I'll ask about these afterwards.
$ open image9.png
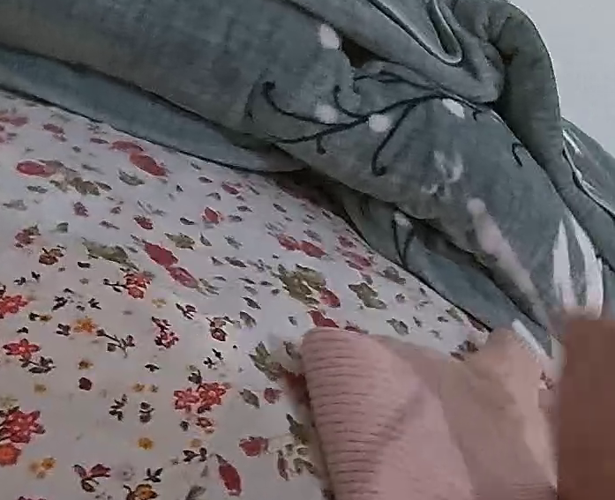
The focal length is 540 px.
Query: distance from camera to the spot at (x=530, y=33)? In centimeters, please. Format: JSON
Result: {"result_cm": 40.2}
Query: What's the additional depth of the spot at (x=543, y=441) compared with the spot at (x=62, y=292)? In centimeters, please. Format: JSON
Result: {"result_cm": 11.5}
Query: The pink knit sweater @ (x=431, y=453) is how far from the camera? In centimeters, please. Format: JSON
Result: {"result_cm": 19.9}
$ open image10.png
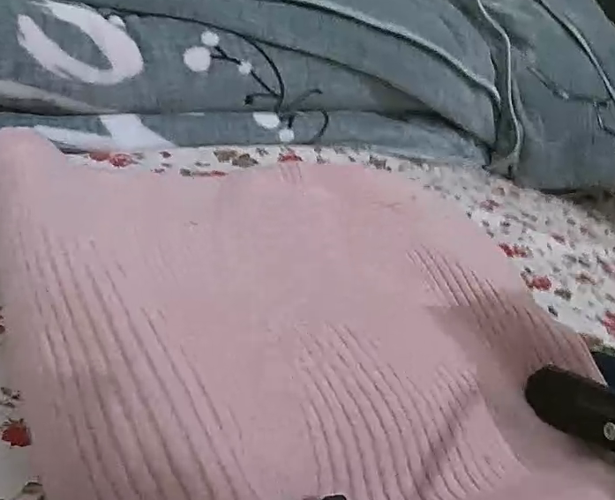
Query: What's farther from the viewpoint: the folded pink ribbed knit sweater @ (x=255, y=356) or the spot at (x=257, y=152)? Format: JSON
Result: {"result": "spot at (x=257, y=152)"}
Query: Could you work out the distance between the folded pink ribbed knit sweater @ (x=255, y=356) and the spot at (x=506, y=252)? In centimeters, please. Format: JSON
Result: {"result_cm": 28.9}
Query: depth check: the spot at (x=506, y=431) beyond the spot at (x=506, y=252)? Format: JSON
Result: {"result": false}
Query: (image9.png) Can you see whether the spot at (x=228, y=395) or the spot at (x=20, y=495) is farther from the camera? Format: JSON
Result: {"result": "spot at (x=228, y=395)"}
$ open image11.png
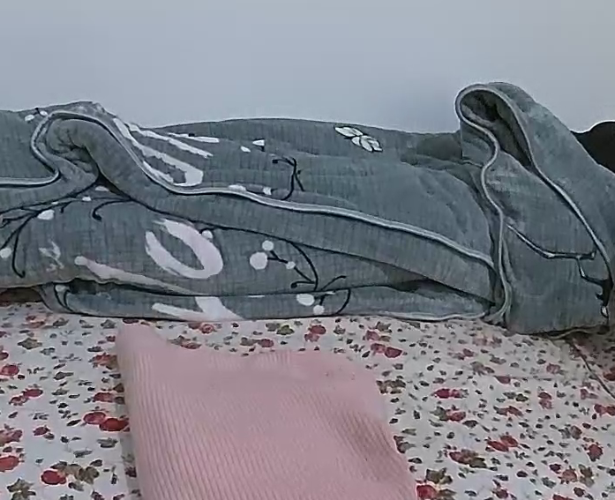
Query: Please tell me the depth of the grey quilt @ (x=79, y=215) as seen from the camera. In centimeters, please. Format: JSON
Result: {"result_cm": 59.1}
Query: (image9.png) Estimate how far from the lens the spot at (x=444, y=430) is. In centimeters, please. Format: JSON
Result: {"result_cm": 22.0}
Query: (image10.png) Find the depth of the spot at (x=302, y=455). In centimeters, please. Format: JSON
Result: {"result_cm": 12.1}
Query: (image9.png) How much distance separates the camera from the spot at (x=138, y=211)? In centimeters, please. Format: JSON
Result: {"result_cm": 26.5}
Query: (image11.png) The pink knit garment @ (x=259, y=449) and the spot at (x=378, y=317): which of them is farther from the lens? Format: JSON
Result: {"result": "spot at (x=378, y=317)"}
